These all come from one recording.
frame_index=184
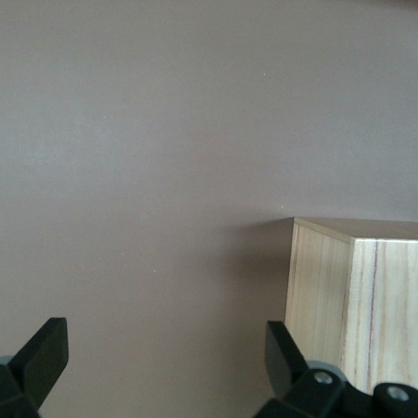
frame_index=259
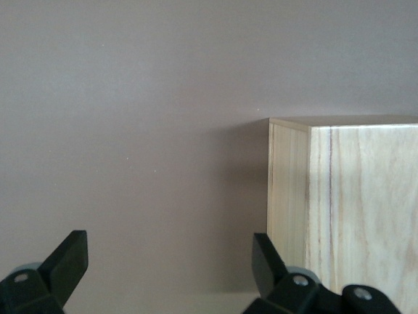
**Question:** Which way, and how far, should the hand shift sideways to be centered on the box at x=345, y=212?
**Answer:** About 0.241 meters right, I think.

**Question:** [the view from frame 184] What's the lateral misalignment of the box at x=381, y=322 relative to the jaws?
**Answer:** Estimate: 0.252 meters right.

